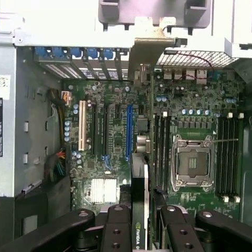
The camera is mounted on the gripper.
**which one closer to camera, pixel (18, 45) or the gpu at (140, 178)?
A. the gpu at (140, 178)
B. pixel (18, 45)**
A.

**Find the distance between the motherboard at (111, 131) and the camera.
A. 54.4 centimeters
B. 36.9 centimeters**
B.

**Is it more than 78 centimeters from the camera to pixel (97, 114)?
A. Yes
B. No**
B.

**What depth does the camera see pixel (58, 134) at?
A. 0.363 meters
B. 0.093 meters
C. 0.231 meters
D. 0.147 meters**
A.

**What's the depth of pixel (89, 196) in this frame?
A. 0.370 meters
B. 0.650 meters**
A.

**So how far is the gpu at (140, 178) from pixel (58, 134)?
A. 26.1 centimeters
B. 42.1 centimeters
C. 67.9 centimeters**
A.

